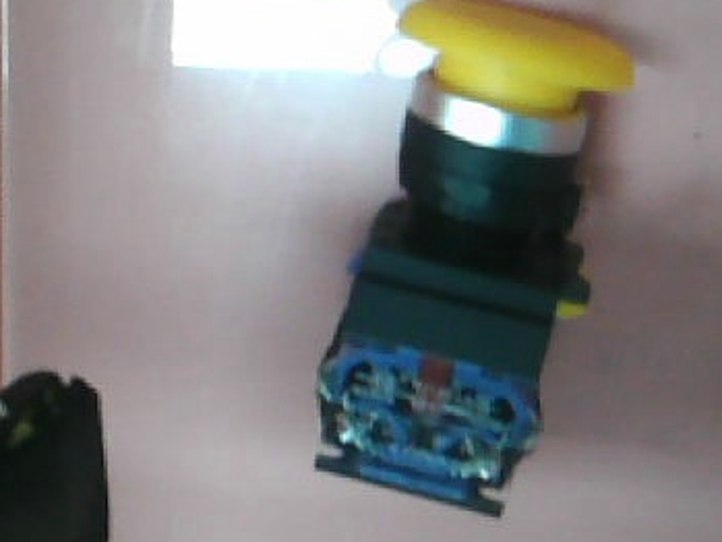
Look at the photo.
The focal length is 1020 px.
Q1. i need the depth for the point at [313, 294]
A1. 7.8 inches

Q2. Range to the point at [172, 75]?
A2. 7.4 inches

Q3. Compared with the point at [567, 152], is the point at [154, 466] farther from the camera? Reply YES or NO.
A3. YES

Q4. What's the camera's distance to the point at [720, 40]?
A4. 6.9 inches

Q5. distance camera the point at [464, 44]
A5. 5.8 inches

